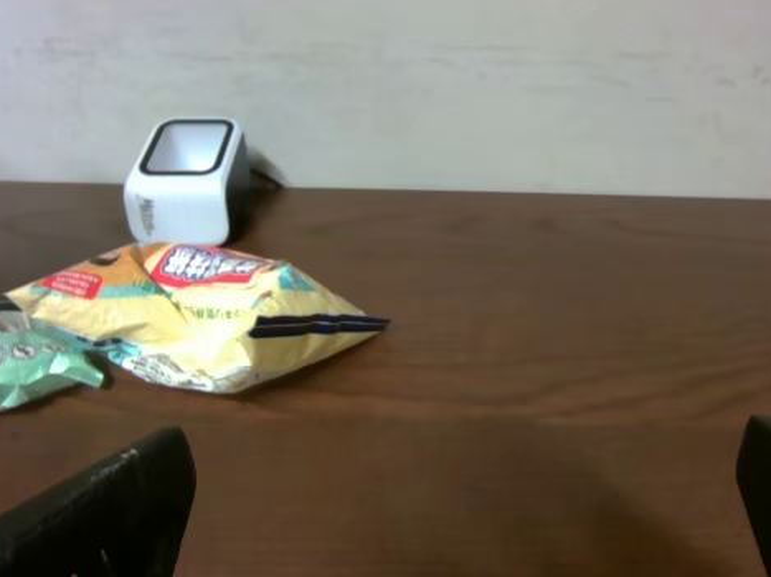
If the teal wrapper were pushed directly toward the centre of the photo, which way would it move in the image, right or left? right
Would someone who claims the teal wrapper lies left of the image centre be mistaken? no
